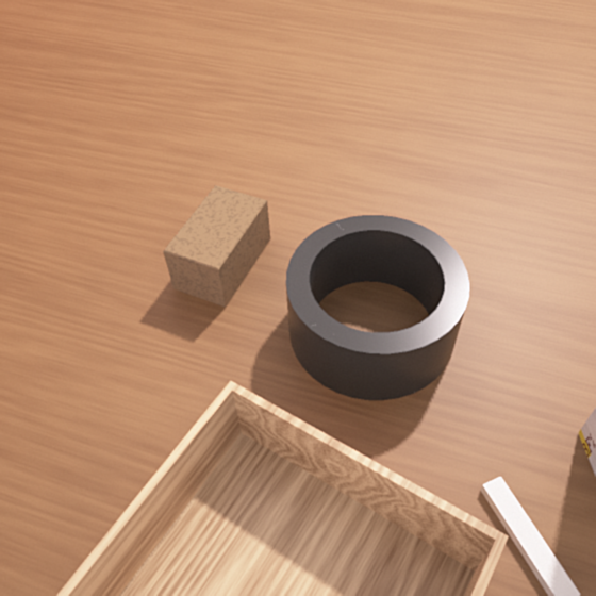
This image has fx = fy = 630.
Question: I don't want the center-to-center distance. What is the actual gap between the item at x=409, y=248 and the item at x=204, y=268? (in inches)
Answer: 1.6

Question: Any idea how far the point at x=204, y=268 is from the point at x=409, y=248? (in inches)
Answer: 4.9

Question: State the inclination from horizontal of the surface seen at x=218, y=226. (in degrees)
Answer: 0

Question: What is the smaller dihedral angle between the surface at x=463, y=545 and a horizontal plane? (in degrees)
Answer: 90

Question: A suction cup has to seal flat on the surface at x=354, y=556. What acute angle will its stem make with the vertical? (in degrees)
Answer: 0

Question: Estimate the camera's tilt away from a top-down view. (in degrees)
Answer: 39

